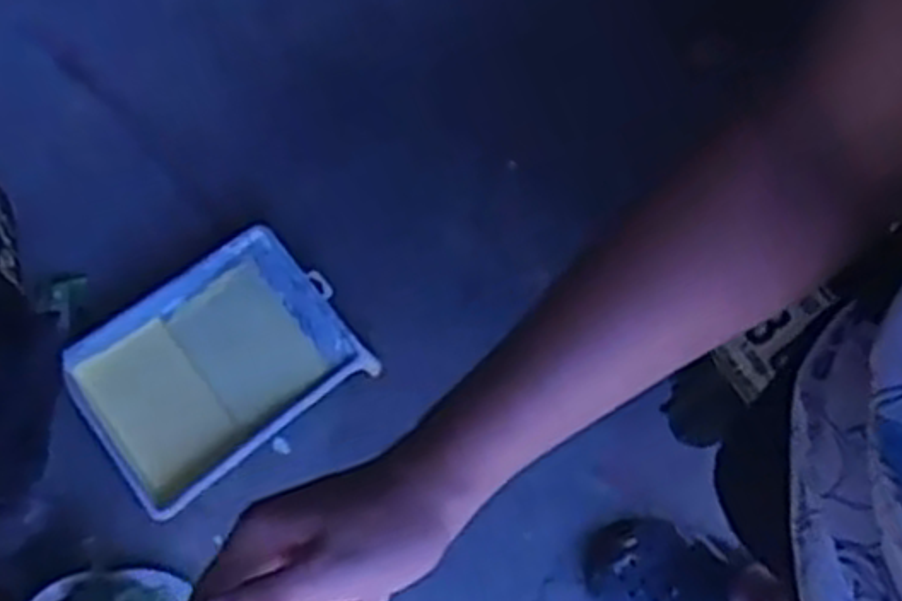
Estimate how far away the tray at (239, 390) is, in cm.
146.0
